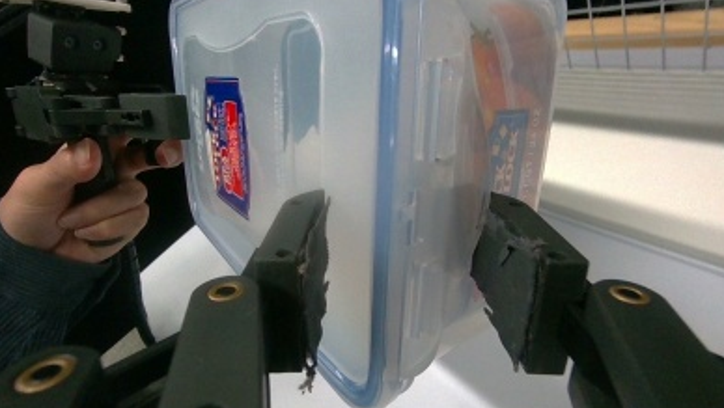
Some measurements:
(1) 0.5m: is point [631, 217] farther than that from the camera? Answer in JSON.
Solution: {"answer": false}
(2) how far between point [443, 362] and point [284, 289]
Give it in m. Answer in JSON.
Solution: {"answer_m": 0.205}
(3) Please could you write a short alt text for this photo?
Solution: A gripper's black jaws are positioned around a clear plastic container, with a person's hand holding a black device on the left.
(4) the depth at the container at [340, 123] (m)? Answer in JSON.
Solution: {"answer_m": 0.092}
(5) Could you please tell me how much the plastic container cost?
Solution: Sorry, the photo can't tell me its price.
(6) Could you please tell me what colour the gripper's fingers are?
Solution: The gripper's fingers are black.
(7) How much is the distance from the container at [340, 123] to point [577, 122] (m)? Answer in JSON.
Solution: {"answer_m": 0.297}
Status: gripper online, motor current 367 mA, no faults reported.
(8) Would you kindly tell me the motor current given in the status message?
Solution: It's 367 mA.
